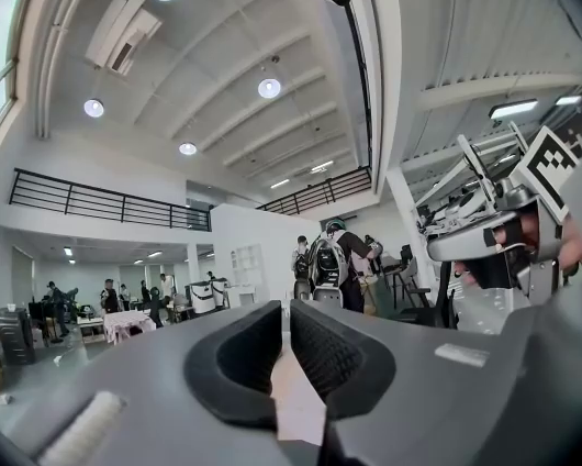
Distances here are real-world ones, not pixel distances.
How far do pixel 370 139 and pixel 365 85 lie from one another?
65.89 inches

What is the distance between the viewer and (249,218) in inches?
194.36

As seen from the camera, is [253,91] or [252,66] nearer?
[252,66]

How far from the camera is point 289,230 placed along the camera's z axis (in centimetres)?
445.4

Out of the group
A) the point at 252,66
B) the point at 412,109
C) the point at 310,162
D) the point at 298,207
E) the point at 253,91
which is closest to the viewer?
the point at 412,109

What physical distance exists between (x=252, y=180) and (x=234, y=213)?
4256 millimetres

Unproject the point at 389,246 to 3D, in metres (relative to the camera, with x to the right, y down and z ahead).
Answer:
(3.524, 0.538, 5.499)

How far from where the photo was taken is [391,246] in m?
5.478

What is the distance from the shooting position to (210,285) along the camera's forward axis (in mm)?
4413

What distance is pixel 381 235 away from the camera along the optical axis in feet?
18.354

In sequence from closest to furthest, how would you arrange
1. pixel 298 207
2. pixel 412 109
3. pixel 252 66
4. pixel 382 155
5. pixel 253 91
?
1. pixel 412 109
2. pixel 382 155
3. pixel 252 66
4. pixel 253 91
5. pixel 298 207

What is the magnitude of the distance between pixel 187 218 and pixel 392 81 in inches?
237.42

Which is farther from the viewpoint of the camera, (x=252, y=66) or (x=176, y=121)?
(x=176, y=121)

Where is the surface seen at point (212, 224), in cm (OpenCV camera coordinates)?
(-280.7, -26.6, 558.0)

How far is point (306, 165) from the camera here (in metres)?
8.353

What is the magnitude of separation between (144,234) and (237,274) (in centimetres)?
283.3

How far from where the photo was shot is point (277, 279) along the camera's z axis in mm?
4507

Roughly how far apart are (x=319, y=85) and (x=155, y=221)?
660.5 cm

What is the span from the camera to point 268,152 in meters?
6.879

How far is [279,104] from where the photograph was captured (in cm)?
465.8

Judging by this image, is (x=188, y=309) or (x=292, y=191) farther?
(x=292, y=191)

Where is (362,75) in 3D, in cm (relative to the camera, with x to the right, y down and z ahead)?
(115.0, -242.1, 181.0)

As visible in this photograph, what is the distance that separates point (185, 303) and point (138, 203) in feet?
9.990
